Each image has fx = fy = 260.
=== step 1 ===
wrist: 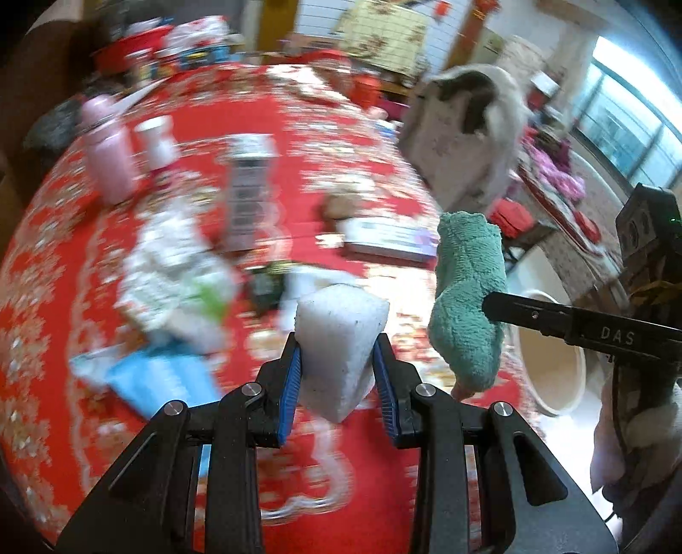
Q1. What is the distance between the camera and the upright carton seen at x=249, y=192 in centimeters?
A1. 21.7

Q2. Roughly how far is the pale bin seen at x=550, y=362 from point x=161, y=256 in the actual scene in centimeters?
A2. 75.4

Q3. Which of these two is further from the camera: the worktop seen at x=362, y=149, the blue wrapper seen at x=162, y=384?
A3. worktop

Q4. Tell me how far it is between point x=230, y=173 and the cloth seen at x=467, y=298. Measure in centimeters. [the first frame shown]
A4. 20.8

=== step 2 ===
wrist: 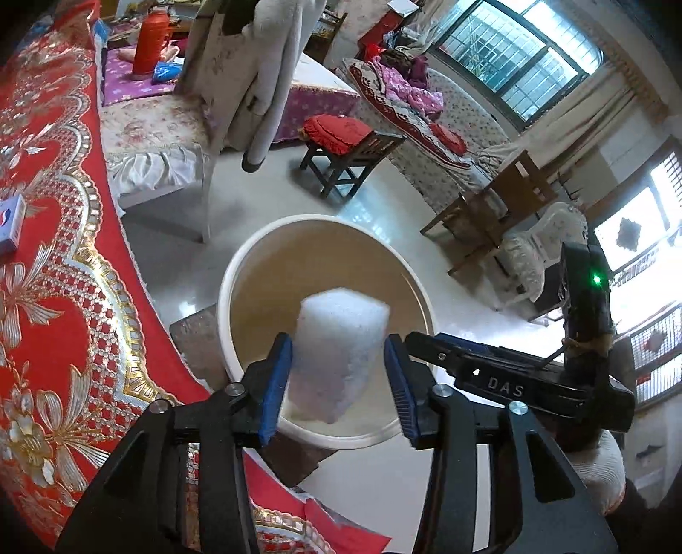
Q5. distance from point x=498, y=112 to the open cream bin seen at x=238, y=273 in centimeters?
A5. 310.7

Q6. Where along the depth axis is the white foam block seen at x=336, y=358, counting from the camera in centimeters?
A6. 12.1

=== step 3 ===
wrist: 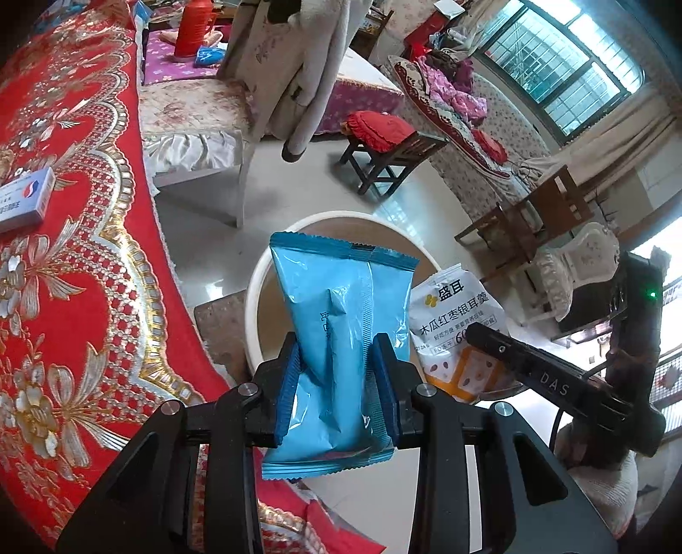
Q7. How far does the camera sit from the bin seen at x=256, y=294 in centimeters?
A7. 21.7

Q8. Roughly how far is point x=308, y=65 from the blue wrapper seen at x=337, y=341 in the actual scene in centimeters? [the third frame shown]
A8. 56.5

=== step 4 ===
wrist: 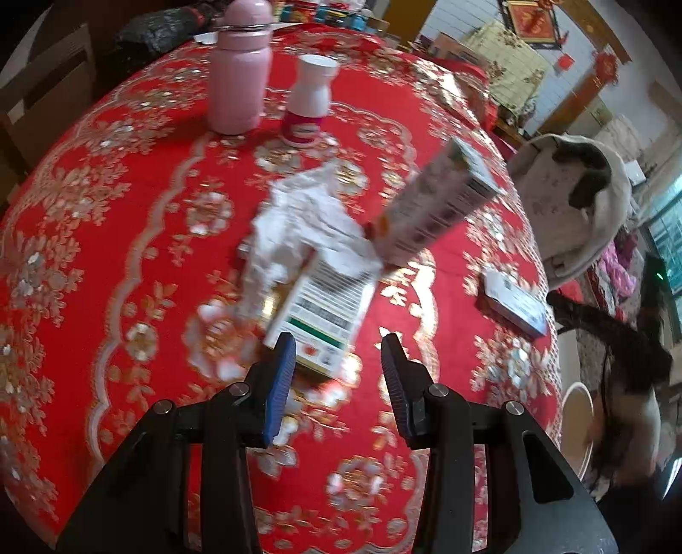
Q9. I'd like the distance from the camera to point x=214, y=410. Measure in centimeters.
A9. 6.6

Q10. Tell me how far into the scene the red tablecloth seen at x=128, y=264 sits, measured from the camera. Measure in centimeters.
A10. 16.8

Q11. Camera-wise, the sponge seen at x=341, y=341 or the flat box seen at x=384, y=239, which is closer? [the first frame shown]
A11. sponge

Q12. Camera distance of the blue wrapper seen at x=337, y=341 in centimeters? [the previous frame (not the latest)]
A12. 10.9

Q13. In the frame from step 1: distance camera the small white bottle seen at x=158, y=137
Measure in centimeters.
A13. 24.1

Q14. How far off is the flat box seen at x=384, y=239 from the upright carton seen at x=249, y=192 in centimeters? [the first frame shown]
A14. 16.5

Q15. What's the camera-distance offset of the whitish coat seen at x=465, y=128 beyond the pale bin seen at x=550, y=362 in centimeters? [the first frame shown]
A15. 17.3

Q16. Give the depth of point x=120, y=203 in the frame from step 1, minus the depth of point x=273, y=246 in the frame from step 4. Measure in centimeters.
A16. 10.7

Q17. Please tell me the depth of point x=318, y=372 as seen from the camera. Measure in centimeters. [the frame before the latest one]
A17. 10.8

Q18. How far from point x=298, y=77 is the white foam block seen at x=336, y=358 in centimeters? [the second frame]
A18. 160.9

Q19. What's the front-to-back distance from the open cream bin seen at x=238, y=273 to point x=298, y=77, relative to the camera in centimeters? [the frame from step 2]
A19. 93.6

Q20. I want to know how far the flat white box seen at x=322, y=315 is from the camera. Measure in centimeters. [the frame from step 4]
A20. 17.3

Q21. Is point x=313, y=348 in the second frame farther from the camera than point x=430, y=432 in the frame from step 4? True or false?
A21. True

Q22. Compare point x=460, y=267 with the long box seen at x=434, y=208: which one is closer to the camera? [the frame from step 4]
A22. long box seen at x=434, y=208

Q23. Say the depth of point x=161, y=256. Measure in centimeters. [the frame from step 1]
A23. 20.1

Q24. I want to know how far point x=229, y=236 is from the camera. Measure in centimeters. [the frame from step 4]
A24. 20.7

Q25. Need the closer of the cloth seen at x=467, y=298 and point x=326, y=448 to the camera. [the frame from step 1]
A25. cloth seen at x=467, y=298

